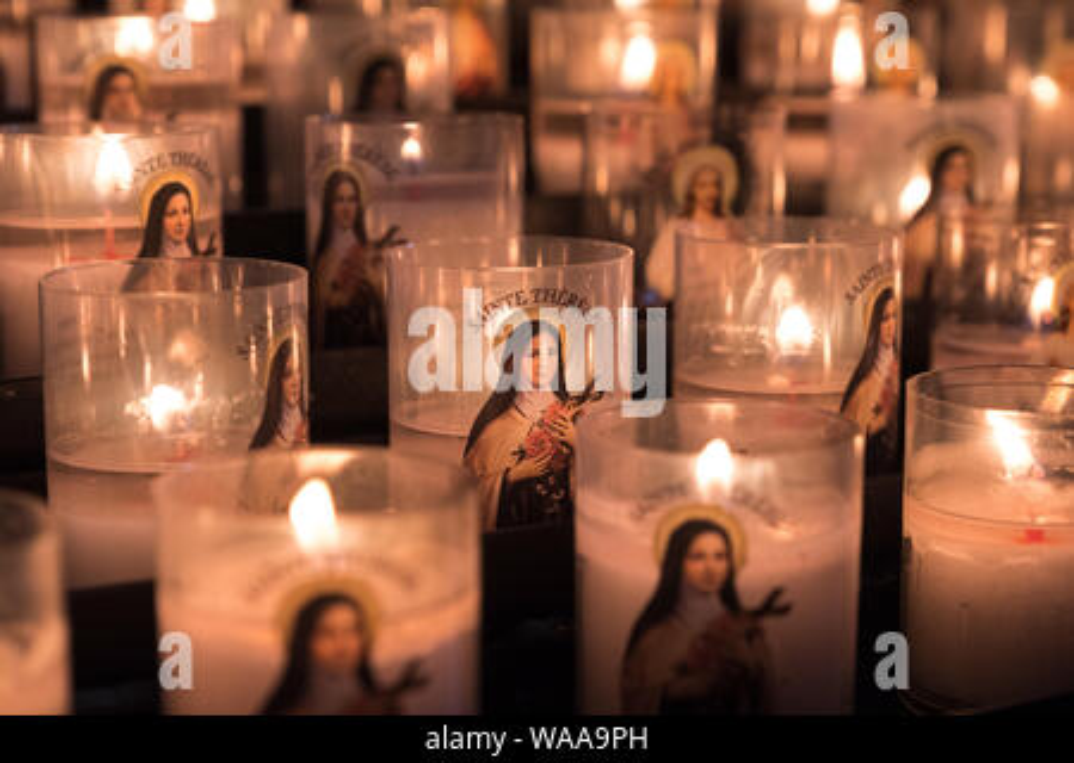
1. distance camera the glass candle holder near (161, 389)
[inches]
25.1 inches
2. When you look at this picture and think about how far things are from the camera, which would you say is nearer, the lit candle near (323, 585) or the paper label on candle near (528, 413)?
the lit candle
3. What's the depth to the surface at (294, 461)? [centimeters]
58.2 centimeters
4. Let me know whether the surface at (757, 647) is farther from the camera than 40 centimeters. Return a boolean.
true
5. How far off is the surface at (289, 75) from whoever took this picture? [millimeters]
885 millimeters
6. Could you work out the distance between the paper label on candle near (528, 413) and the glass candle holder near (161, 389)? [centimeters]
8.6 centimeters
